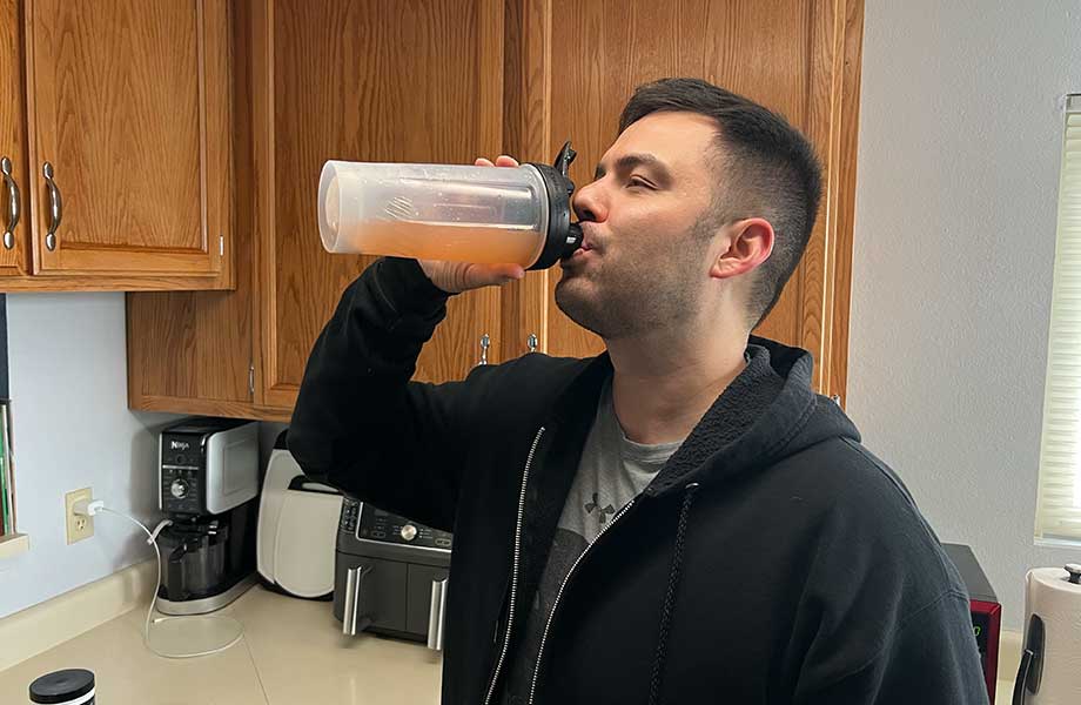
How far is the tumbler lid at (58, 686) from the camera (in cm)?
120.6
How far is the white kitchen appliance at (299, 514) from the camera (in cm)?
207.6
